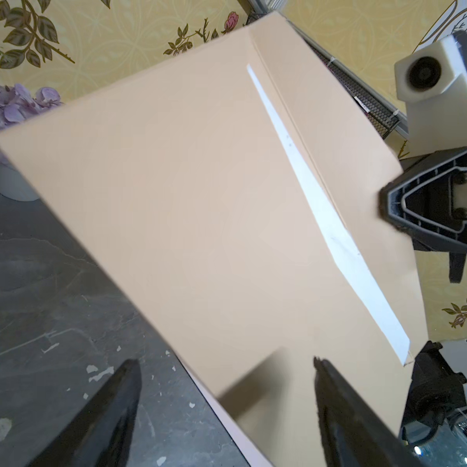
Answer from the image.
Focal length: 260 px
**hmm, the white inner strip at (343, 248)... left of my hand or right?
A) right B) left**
A

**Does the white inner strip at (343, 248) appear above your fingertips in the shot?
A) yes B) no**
A

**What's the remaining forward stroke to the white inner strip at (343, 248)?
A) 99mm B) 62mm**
B

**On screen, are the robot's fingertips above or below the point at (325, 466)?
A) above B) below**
A

